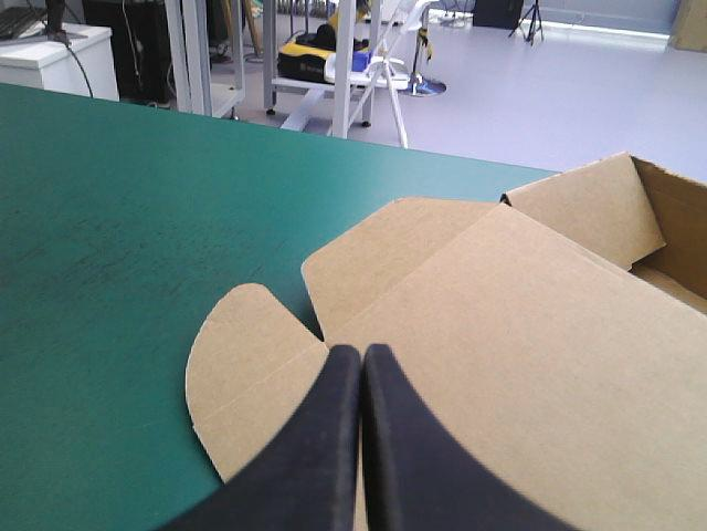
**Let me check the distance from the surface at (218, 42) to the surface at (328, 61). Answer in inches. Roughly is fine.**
43 in

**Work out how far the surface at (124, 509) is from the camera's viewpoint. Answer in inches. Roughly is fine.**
12 in

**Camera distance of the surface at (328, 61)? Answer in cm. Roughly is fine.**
311 cm

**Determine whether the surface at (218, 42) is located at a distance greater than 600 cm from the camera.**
no

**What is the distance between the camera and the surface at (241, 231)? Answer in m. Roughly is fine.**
0.55 m

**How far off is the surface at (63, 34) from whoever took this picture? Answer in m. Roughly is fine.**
1.63 m

